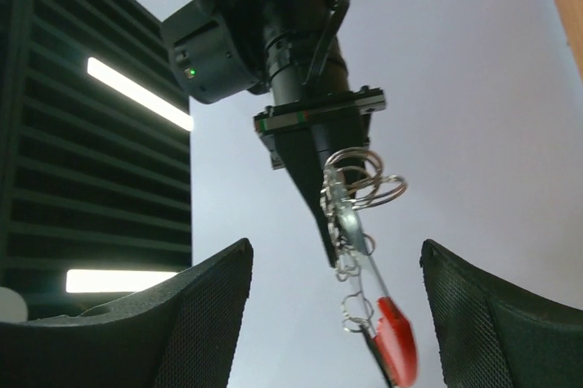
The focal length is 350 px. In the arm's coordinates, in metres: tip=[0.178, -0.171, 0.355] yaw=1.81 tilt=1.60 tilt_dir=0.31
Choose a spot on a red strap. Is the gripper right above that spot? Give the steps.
Red strap: at (396, 343)
Going straight down, the gripper lands: right of the picture
Offset right in the picture: about 0.008 m (measured in the arm's xy plane; from this camera angle, the point appears left of the landing spot)
Offset up in the picture: about 0.040 m
Picture right, in the arm's axes = (cos(yaw), sin(yaw)) = (cos(1.81), sin(1.81)) = (-0.237, 0.972)
Picture up, in the arm's axes = (-sin(yaw), cos(yaw)) = (-0.972, -0.237)
Move = offset right * picture right + offset up * picture up = 0.008 * (-0.237, 0.972) + 0.040 * (-0.972, -0.237) = (-0.041, -0.002) m
New position = tip + move = (0.178, -0.171) + (-0.041, -0.002) = (0.137, -0.173) m
Distance to move = sqrt((-0.041)^2 + (-0.002)^2) = 0.041 m
Lined up (within 0.02 m)? 0.041 >= 0.02, so no
